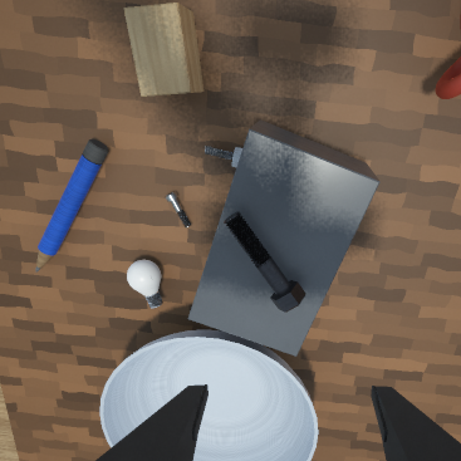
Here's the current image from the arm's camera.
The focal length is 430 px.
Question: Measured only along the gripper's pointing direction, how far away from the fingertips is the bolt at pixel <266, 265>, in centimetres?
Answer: 11.2 centimetres

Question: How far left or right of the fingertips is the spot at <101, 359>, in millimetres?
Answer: Left: 178 millimetres

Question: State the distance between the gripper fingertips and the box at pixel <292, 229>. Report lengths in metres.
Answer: 0.129 metres

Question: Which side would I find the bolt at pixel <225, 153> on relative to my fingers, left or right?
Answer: Left

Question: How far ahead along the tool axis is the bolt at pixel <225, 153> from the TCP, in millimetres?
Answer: 187 millimetres

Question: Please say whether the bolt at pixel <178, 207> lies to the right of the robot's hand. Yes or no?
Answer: No

